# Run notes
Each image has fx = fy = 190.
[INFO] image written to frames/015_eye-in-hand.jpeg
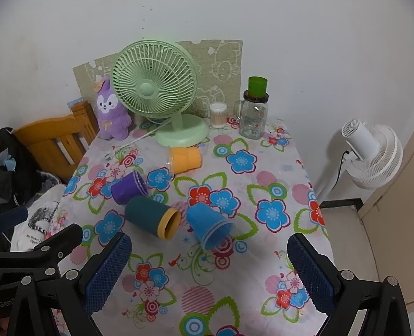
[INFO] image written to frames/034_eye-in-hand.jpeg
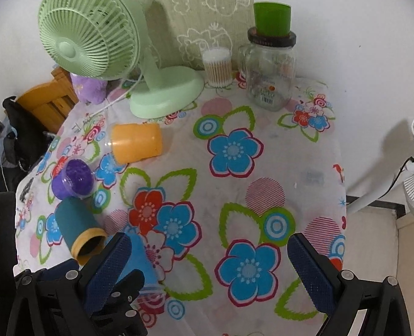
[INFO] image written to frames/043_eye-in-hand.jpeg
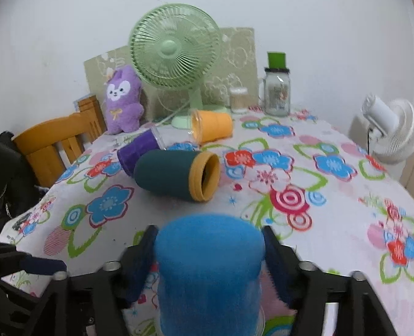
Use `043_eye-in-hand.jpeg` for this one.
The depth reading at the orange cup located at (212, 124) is 14.3 inches.
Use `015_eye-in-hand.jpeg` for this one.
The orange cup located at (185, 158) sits 17.8 inches from the camera.
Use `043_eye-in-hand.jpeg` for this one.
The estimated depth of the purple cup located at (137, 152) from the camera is 11.4 inches.
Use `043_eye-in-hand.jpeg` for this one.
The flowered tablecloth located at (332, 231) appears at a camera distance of 6.5 inches.
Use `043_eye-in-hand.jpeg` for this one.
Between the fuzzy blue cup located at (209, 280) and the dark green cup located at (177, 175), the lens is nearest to the fuzzy blue cup.
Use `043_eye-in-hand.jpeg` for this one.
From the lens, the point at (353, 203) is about 7.6 inches away.
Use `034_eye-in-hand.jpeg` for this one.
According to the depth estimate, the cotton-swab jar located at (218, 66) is 13.0 inches from the camera.
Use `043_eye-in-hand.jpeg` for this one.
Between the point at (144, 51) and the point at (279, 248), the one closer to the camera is the point at (279, 248).
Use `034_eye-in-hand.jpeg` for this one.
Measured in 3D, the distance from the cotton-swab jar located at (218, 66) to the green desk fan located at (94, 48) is 9.0 inches.
